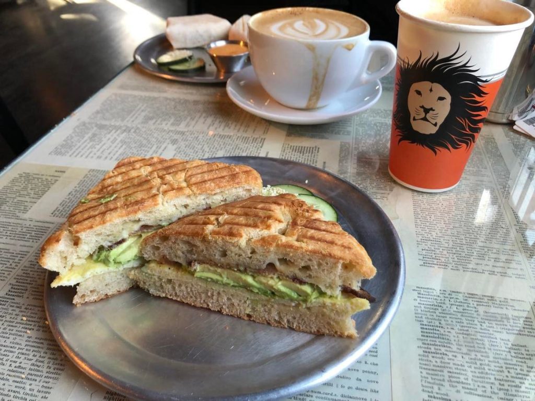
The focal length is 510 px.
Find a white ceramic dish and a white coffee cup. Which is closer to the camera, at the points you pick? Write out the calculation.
White ceramic dish: pixel (281, 113), depth ≈ 49.3 cm
White coffee cup: pixel (313, 54), depth ≈ 44.8 cm
Depths: 44.8 < 49.3
Closer to the camera: white coffee cup
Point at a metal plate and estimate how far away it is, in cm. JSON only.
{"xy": [163, 46], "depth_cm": 68.0}
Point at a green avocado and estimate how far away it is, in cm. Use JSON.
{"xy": [259, 283], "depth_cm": 33.1}
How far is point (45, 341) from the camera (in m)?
0.31
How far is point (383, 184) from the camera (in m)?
0.43
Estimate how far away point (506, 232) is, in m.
0.38
